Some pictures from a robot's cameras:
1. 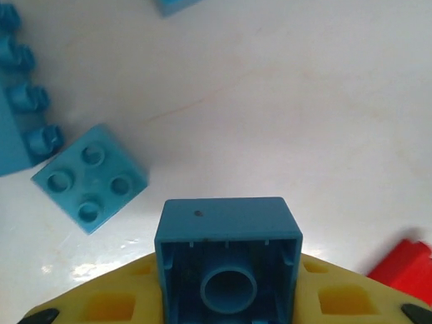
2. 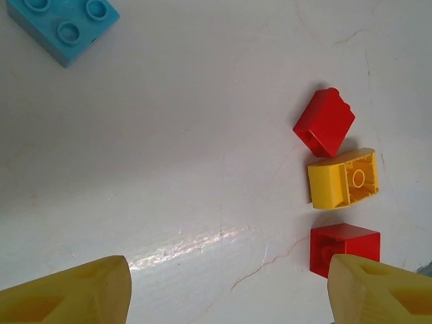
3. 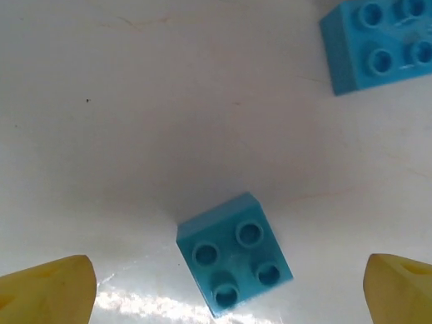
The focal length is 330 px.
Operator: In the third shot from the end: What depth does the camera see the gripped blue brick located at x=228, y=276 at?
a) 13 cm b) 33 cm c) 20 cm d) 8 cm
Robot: d
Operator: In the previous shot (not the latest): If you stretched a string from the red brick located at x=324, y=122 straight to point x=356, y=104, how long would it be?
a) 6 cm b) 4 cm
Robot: a
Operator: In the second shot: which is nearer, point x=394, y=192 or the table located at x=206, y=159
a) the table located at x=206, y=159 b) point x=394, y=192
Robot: a
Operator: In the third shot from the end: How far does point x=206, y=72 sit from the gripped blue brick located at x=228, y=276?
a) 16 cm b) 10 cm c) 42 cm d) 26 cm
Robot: b
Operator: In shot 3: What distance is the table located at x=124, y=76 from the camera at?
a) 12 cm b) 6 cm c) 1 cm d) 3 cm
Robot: a
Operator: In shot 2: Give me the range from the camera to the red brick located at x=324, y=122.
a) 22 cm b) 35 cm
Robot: a
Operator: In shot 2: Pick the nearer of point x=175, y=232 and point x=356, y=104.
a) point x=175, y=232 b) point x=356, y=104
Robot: a
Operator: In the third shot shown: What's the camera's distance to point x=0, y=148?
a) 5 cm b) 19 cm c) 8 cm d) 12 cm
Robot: d
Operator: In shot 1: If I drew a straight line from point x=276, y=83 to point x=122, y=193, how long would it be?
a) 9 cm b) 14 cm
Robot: a
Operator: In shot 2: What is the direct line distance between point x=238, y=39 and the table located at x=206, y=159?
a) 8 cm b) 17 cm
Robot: a
